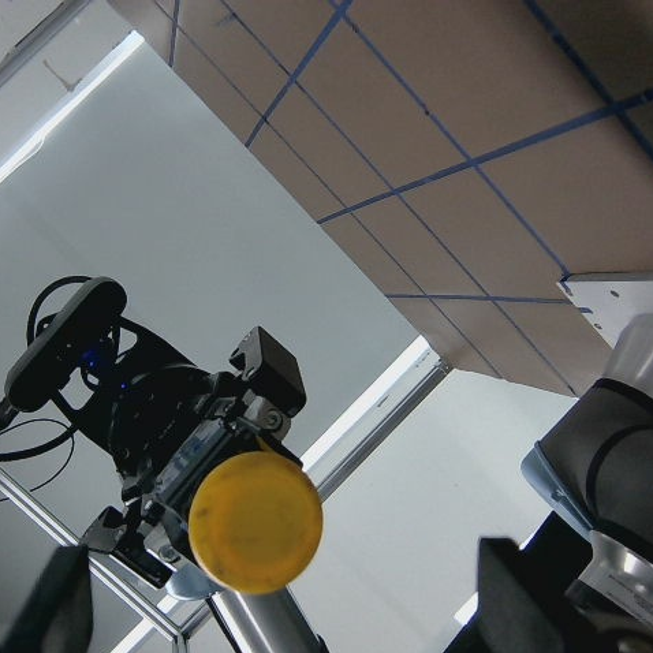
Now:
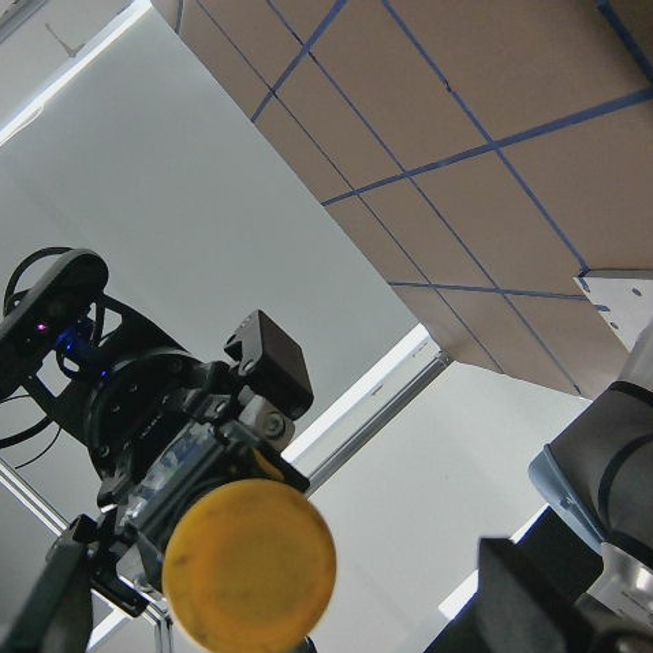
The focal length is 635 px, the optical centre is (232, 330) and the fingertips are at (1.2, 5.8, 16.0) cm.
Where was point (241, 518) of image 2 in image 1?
[248, 480]
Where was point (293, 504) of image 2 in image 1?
[287, 469]
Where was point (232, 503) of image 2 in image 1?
[241, 468]
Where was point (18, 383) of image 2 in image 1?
[48, 396]
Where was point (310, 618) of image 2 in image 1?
[303, 559]
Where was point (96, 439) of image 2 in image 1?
[118, 442]
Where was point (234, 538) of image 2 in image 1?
[242, 496]
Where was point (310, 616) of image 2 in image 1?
[303, 557]
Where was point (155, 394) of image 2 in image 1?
[169, 402]
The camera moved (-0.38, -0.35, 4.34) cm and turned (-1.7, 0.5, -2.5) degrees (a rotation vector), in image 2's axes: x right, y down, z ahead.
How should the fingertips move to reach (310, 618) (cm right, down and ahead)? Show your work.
Same point in image 1: (303, 559)
Lens distortion: small
Corrected for the turn = (303, 559) rotated by (1.7, -0.5, 2.5) degrees = (287, 540)
Shift in y = 540 - 618 = -78 px
Pixels from centre = 540 - 330 = 210 px
Depth = (focal length * move down - pixels from centre * move ahead) / shift = (635 * (-0.35) - 210 * 4.34) / (-78) = (-222.25 - 911.4) / (-78) = -1133.65 / (-78) = 14.5 cm
Right of the camera = (x - centre x) * depth / focal length = (310 - 232) * 14.5 / 635 = 1.8 cm
Down from the camera = (y - centre y) * depth / focal length = (618 - 330) * 14.5 / 635 = 6.6 cm
Offset = (right, down, depth) - fingertips = (1.8, 6.6, 14.5) - (1.2, 5.8, 16.0) = (0.6, 0.8, -1.5) cm
Would the fingertips close on that exact spot? yes
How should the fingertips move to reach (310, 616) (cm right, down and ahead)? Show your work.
Same point in image 1: (303, 557)
Lens distortion: small
Corrected for the turn = (303, 557) rotated by (1.7, -0.5, 2.5) degrees = (287, 539)
Shift in y = 539 - 616 = -77 px
Pixels from centre = 539 - 330 = 209 px
Depth = (focal length * move down - pixels from centre * move ahead) / shift = (635 * (-0.35) - 209 * 4.34) / (-77) = (-222.25 - 907.06) / (-77) = -1129.31 / (-77) = 14.7 cm
Right of the camera = (x - centre x) * depth / focal length = (310 - 232) * 14.7 / 635 = 1.8 cm
Down from the camera = (y - centre y) * depth / focal length = (616 - 330) * 14.7 / 635 = 6.6 cm
Offset = (right, down, depth) - fingertips = (1.8, 6.6, 14.7) - (1.2, 5.8, 16.0) = (0.6, 0.8, -1.3) cm
Would the fingertips close on that exact spot? yes
